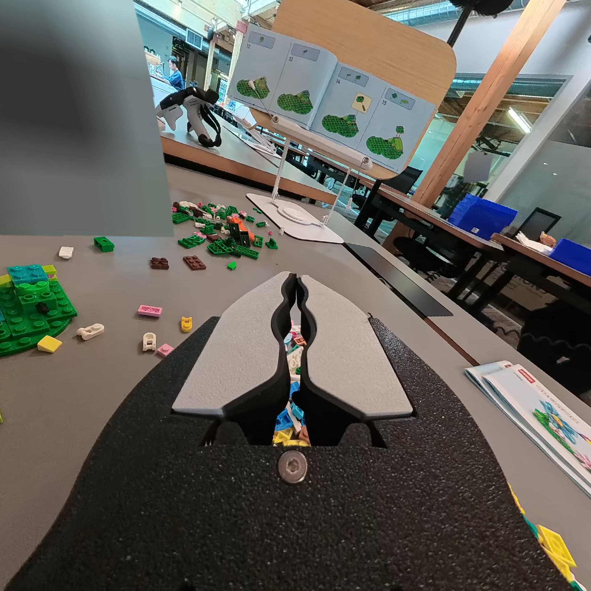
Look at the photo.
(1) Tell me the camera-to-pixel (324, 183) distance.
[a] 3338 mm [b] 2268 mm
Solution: a
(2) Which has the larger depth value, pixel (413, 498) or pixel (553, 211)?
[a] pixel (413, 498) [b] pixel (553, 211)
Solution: b
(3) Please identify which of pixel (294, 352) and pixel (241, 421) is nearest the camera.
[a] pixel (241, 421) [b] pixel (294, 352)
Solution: a
